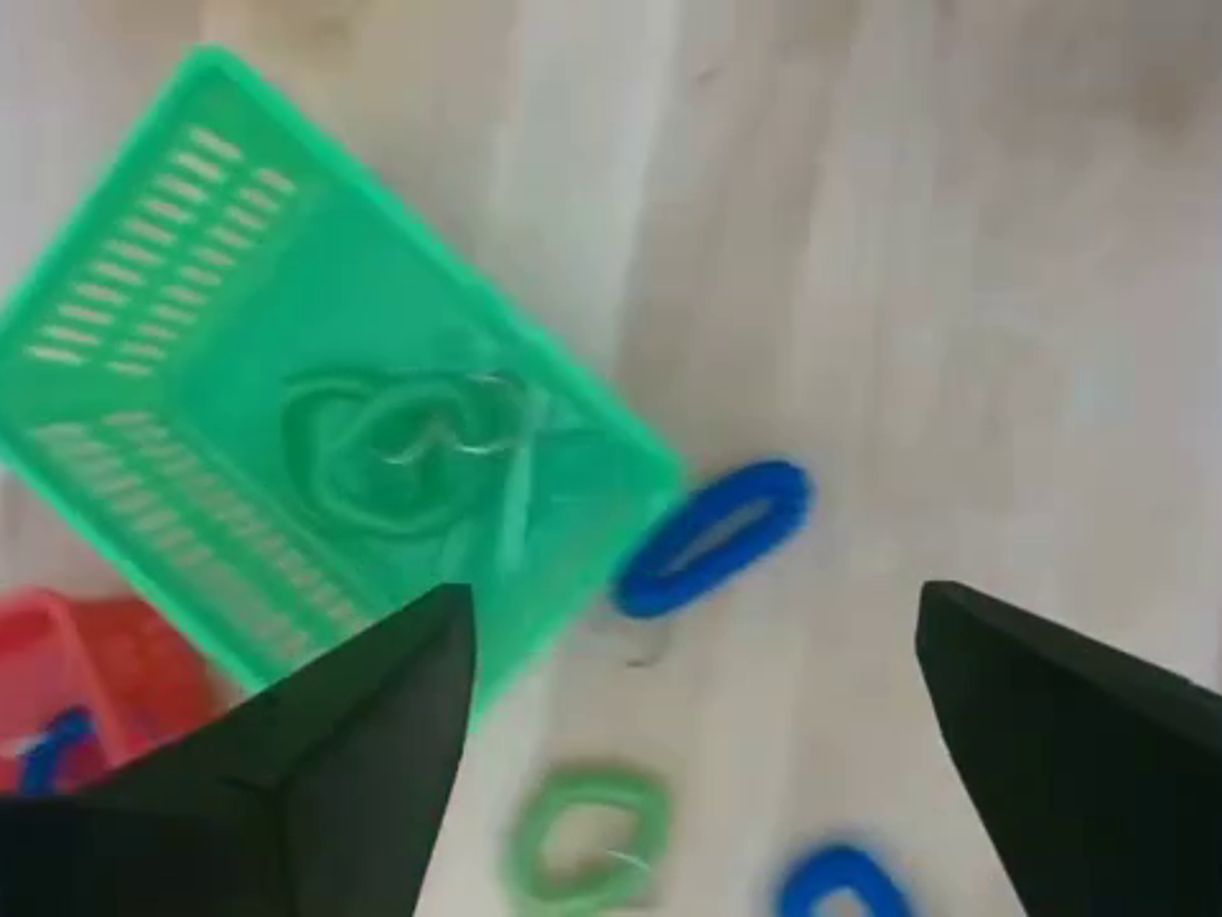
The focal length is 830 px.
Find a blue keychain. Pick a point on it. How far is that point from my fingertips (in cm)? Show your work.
Where the fingertips would meet: pixel (688, 610), depth: about 11.0 cm
Blue keychain: pixel (660, 589), depth: about 23.7 cm
Ahead = object depth - fingertip depth = 23.7 - 11.0 = 12.7 cm
Right of the fingertips: about 0.4 cm
Down from the fingertips: about 1.6 cm
Distance = sqrt(ahead^2 + right^2 + down^2) = sqrt(12.7^2 + 0.4^2 + 1.6^2) = 12.8 cm
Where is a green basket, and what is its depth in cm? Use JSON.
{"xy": [319, 441], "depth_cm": 25.1}
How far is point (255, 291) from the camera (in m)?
0.25
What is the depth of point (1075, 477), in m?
0.23
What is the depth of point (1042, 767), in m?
0.08
